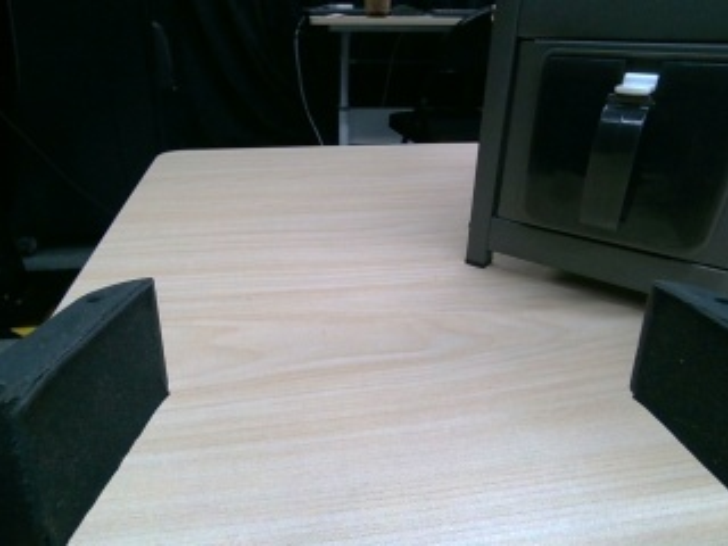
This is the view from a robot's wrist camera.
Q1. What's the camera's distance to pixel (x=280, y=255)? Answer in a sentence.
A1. In camera coordinates, pixel (x=280, y=255) has a depth of 31.1 centimetres.

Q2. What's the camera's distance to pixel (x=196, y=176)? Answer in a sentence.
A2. In camera coordinates, pixel (x=196, y=176) has a depth of 47.8 centimetres.

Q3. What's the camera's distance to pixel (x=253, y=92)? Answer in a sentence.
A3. In camera coordinates, pixel (x=253, y=92) has a depth of 214.1 centimetres.

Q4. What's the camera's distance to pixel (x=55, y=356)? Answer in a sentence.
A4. In camera coordinates, pixel (x=55, y=356) has a depth of 6.5 centimetres.

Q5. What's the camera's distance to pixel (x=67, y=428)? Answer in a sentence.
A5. In camera coordinates, pixel (x=67, y=428) has a depth of 6.5 centimetres.

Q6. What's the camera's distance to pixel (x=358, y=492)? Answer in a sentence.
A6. In camera coordinates, pixel (x=358, y=492) has a depth of 15.3 centimetres.

